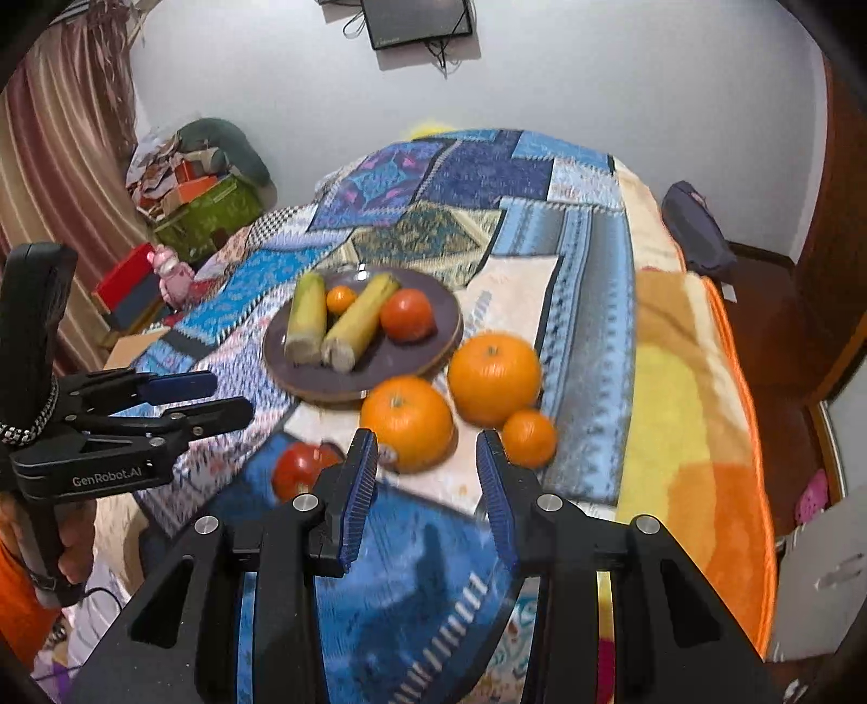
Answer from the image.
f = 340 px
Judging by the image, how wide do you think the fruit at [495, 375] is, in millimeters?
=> Approximately 63 mm.
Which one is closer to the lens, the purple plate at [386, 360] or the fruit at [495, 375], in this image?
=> The fruit is in front.
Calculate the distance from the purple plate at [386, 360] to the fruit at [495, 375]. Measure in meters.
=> 0.112 m
